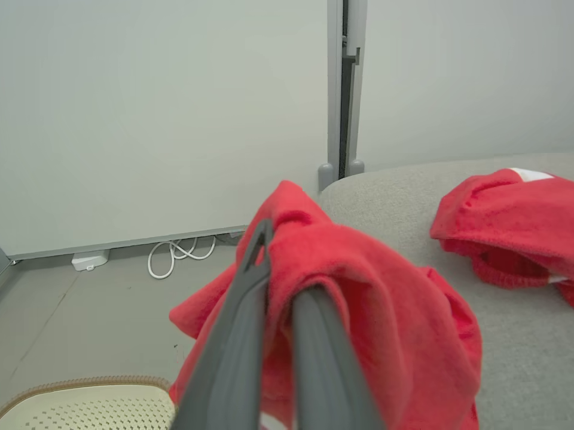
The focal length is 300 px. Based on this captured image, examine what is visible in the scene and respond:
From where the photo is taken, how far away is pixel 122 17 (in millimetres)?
518

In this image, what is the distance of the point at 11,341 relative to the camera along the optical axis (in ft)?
2.140

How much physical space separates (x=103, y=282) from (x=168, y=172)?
1.230 ft

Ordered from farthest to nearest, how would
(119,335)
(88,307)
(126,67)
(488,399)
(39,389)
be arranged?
(88,307)
(119,335)
(126,67)
(39,389)
(488,399)

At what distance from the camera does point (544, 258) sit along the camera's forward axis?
20.3 centimetres

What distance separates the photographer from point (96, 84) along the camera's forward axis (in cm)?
57.6

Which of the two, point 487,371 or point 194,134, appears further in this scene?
point 194,134

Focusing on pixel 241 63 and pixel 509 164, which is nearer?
pixel 509 164

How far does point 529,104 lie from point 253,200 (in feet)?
2.380

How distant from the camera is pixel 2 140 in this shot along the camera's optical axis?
614 millimetres

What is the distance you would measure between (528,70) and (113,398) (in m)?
1.044

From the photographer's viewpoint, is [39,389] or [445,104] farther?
[445,104]

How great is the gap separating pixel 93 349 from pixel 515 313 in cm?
76.1

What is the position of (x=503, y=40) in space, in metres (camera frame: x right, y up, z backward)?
(0.463, 0.373, -0.607)

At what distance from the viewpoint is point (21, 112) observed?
58.7 cm

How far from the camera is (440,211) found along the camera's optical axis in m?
0.256

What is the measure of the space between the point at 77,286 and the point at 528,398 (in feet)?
3.132

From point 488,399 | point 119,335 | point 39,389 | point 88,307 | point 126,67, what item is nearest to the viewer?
point 488,399

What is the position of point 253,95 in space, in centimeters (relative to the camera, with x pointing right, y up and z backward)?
(-7.3, 25.8, -62.7)

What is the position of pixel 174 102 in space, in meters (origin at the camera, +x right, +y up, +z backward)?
(-0.242, 0.241, -0.615)

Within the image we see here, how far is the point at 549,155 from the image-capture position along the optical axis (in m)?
0.482

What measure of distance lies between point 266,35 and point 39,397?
72.3 cm

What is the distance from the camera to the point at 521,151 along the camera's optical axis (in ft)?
2.546
